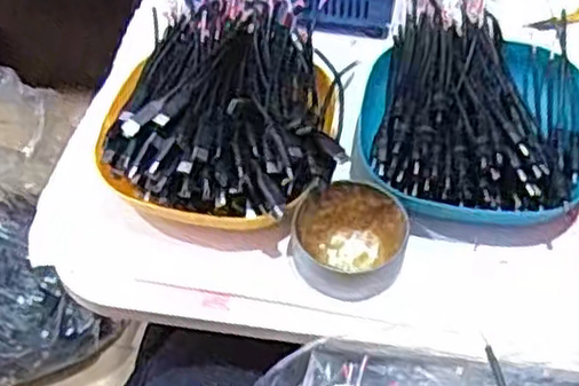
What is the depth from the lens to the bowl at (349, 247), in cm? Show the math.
Opposite edges: (349, 180), (349, 301)
Physical span across the line of sight ≈ 6.8 cm
Span in the image = 301 - 180 = 121 px
Focal length ≈ 820 px
Distance from the camera = focal length × physical span / span in the image = 820 × 6.8 / 121 = 46.1 cm
